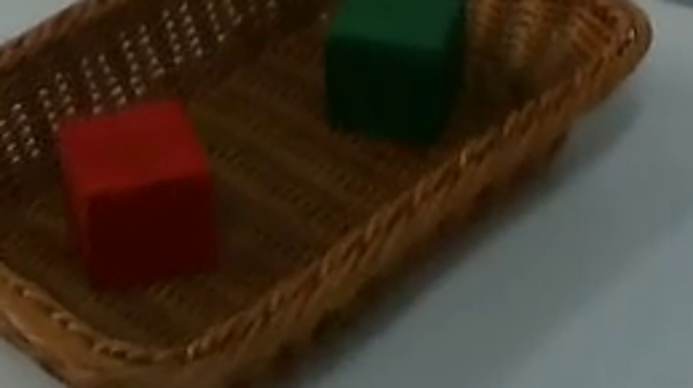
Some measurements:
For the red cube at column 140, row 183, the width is 5 centimetres.
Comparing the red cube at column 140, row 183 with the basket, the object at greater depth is the basket.
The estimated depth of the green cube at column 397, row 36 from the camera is 66 centimetres.
